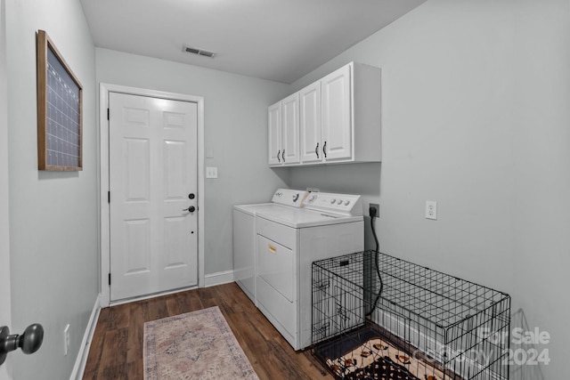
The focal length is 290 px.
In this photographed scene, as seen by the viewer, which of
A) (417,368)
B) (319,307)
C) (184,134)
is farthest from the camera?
(184,134)

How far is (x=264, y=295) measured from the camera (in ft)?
8.06

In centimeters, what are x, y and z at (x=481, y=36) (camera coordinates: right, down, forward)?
(115, -90, 167)

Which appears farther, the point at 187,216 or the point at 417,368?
the point at 187,216

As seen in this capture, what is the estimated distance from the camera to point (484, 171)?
1.67m

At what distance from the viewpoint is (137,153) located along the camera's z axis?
2791mm

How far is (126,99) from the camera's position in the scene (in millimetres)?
2744

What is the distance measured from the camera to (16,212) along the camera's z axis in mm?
933

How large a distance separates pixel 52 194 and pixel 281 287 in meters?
1.55

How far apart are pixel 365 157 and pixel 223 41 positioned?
5.29 ft

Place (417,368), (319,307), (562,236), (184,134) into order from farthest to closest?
1. (184,134)
2. (319,307)
3. (417,368)
4. (562,236)

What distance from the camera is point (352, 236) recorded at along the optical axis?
2.26m

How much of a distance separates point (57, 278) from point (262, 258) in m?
1.45

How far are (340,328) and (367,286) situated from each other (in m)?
0.43

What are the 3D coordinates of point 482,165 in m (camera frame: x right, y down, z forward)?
(1.16, -0.14, 1.68)

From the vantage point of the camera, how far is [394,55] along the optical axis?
2217mm

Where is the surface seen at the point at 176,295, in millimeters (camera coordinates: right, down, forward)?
(-1119, 1087, 2947)

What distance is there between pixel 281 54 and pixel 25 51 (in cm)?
214

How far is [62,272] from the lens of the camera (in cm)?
147

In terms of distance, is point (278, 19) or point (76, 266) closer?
point (76, 266)

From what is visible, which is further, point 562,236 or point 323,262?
point 323,262

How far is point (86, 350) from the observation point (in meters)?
1.98

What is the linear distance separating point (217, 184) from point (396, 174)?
189cm
